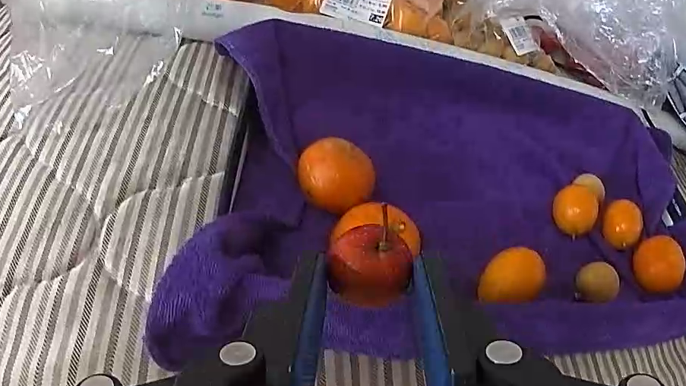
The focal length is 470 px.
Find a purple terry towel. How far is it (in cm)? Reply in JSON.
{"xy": [474, 147], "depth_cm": 32.7}
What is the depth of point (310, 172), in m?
0.238
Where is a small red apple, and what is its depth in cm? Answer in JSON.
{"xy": [368, 257], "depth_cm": 11.8}
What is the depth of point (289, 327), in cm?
8.5
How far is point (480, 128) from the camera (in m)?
0.343
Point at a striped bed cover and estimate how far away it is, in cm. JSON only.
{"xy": [1, 261], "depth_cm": 17.5}
